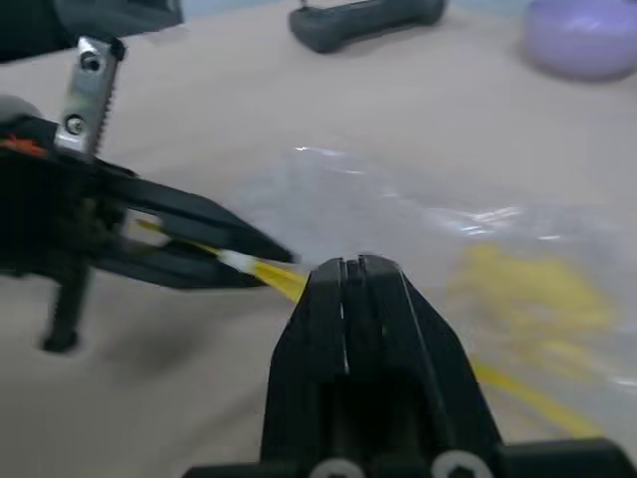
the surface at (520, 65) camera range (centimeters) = 44
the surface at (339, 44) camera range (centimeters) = 44
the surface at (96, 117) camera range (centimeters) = 13
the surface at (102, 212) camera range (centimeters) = 14
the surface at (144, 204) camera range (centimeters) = 15
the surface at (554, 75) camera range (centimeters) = 42
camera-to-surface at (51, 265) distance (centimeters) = 14
